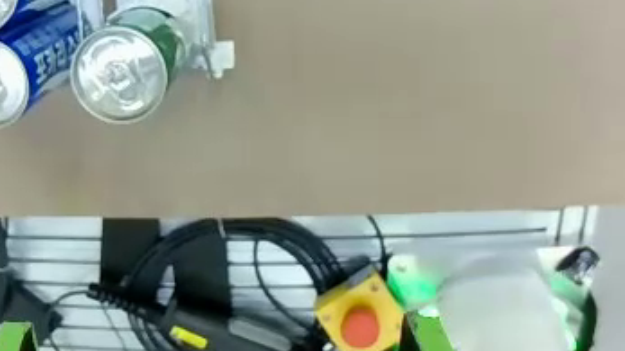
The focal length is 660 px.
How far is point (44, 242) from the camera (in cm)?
70.6
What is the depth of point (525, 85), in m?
0.466
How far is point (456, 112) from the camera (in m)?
0.476
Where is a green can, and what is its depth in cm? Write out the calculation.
Location: (128, 62)
Endpoints: (86, 38), (168, 87)
Apparent size = sqrt((168 - 86)^2 + (87 - 38)^2) = 96 px
Actual size: about 5.0 cm
Distance = focal length * actual size / apparent size = 660 * 5.0 / 96 = 34.4 cm
